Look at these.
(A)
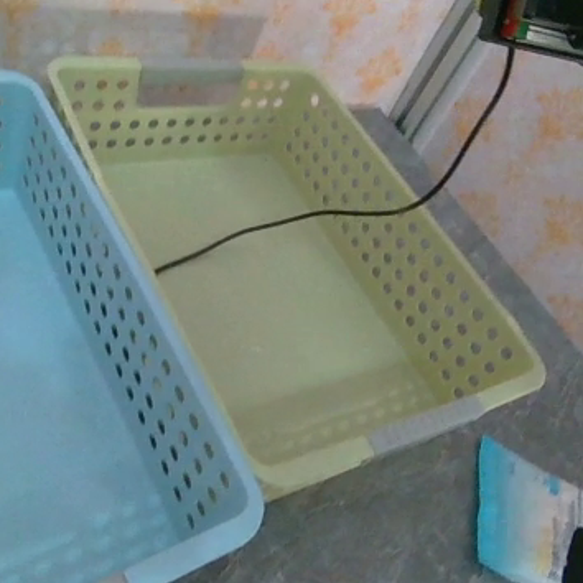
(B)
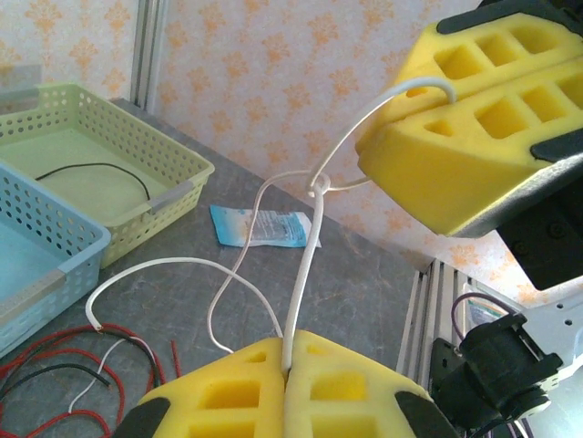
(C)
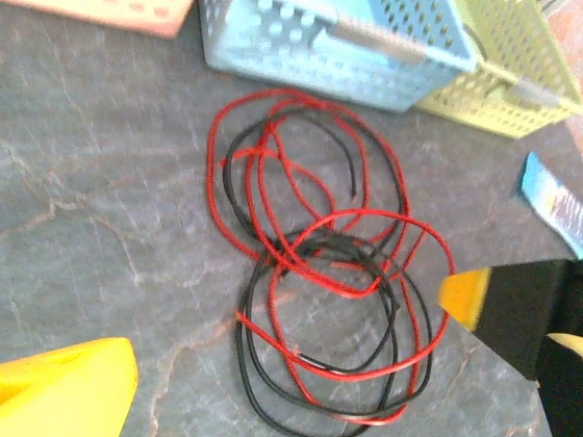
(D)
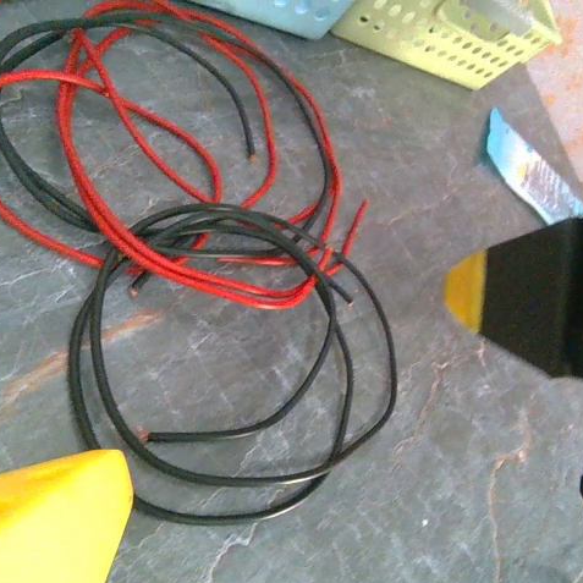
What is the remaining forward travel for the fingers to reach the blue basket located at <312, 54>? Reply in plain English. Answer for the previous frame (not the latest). 23.4 centimeters.
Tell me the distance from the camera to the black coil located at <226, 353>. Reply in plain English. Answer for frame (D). The camera is 19.0 centimeters from the black coil located at <226, 353>.
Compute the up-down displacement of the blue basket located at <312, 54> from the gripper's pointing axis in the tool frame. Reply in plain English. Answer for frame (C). About 4.3 centimeters up.
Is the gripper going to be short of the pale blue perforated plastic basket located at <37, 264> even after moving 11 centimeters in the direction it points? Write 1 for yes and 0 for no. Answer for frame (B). 1
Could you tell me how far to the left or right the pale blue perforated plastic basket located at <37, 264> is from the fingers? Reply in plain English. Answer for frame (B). Maybe 28.5 centimeters left.
